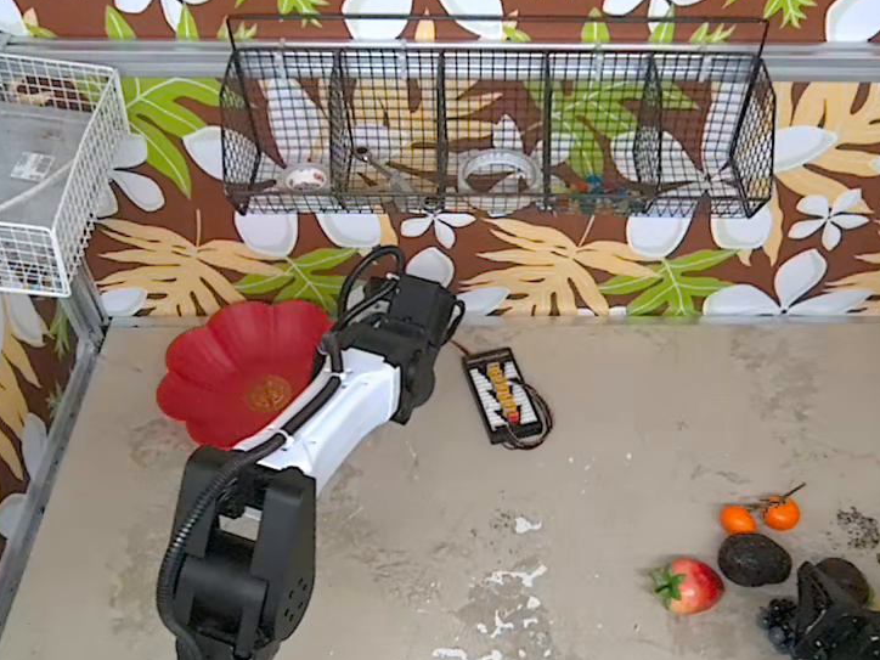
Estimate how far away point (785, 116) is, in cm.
101.5
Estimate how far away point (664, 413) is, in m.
1.136
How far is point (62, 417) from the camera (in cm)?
117.9
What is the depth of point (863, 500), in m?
1.056
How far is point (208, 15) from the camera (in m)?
0.920
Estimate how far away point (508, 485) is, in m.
1.061
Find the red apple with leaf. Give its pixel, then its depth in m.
(686, 586), 0.930 m
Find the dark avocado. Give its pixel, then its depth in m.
(751, 559), 0.943 m
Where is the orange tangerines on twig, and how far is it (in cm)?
(780, 512), 101.1 cm
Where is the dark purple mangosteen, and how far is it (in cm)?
(845, 577), 93.4 cm
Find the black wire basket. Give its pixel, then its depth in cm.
(571, 118), 98.5 cm
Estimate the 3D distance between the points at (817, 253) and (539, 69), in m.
0.480
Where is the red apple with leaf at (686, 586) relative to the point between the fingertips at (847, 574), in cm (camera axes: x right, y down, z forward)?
-10.7, 4.0, 14.8
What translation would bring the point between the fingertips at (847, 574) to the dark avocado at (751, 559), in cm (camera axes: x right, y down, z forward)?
-3.4, 1.4, 16.1
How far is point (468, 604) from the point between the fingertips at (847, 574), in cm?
38.6
